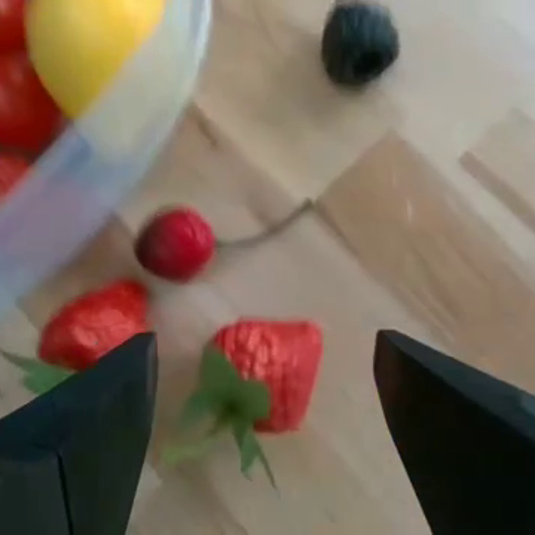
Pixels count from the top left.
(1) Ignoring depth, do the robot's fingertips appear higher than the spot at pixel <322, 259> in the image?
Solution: no
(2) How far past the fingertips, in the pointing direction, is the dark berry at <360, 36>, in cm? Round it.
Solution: ~6 cm
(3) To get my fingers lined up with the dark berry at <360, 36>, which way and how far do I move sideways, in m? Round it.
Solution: 0.03 m to the right
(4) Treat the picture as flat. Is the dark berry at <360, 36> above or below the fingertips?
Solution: above
